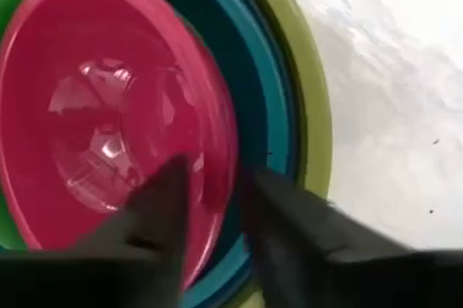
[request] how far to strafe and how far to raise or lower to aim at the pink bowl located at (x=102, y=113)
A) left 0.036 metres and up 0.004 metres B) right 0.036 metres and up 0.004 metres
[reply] A
